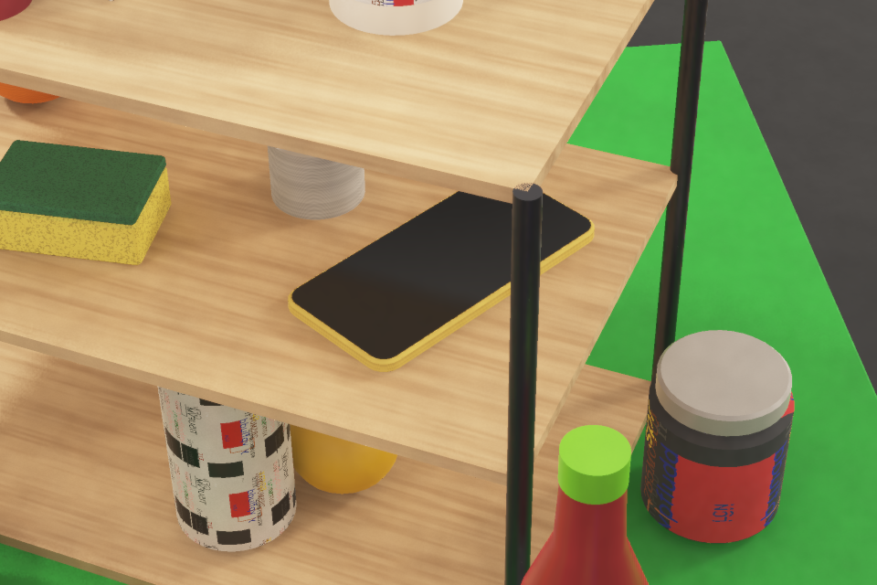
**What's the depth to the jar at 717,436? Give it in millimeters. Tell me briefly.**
The camera is 971 mm from the jar at 717,436.

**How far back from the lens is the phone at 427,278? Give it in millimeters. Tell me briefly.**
Close to 927 mm.

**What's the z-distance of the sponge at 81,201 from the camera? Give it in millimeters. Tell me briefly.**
I'd say 938 mm.

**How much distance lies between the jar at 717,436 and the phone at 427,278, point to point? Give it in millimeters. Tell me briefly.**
approx 181 mm

